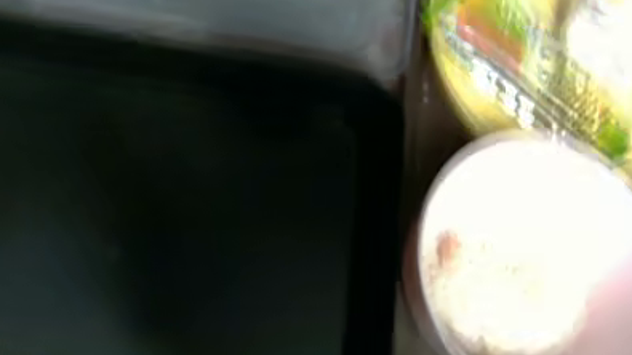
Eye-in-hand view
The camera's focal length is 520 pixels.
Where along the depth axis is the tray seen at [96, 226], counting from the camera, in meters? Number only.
0.241
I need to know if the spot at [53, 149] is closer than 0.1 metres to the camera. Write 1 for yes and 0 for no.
0
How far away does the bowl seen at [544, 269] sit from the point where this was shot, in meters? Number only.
0.291
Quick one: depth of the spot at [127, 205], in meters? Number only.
0.248
